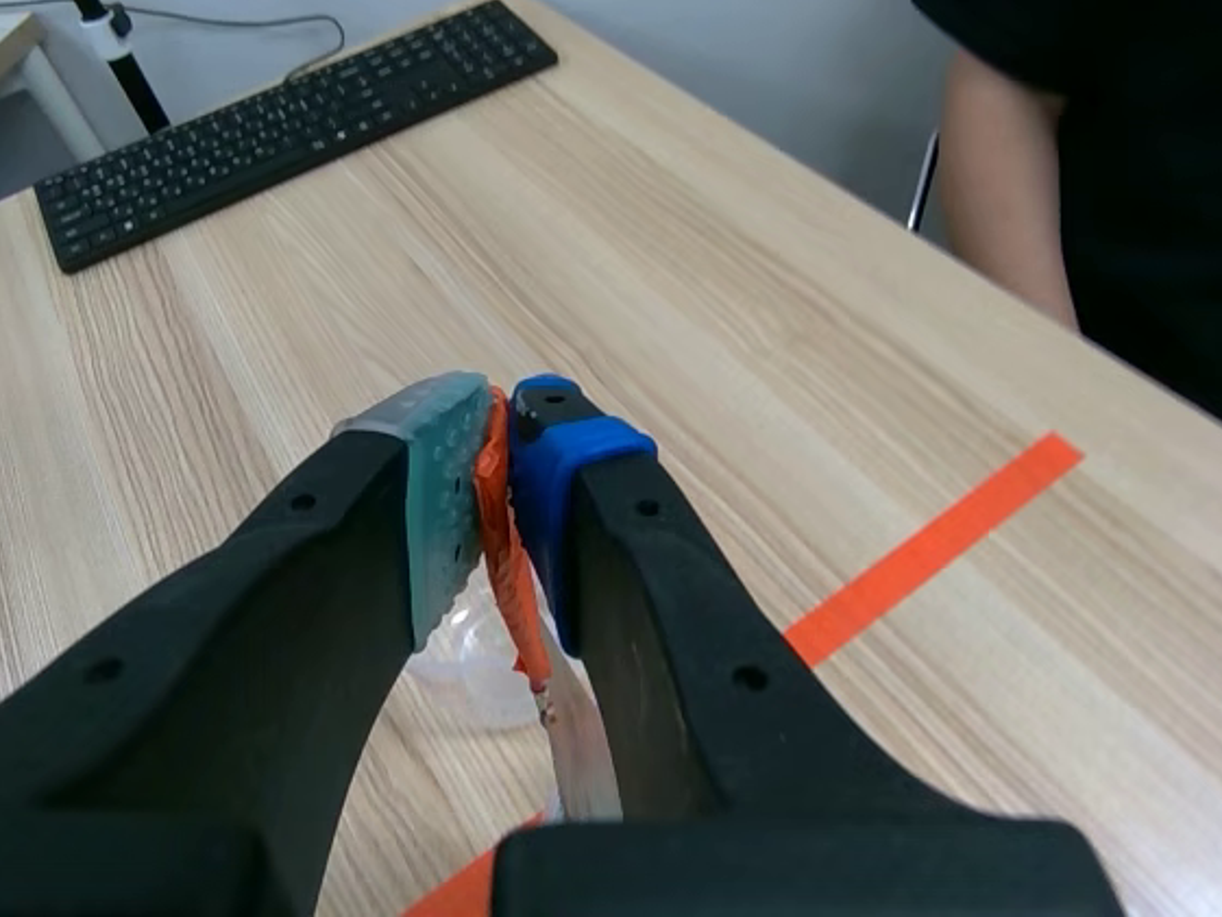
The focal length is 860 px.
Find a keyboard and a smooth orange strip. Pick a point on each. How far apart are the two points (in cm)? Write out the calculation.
Keyboard: at (138, 192), depth ≈ 65.3 cm
Smooth orange strip: at (1037, 469), depth ≈ 41.7 cm
Difference across the image ≈ 60.0 cm
Depth difference = 65.3 − 41.7 = 23.6 cm
Distance = √(difference across the image² + depth difference²) = √(60.0² + 23.6²) = 64.5 cm
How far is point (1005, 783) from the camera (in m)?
0.332
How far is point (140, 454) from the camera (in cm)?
50.2
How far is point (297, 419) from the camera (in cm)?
50.4
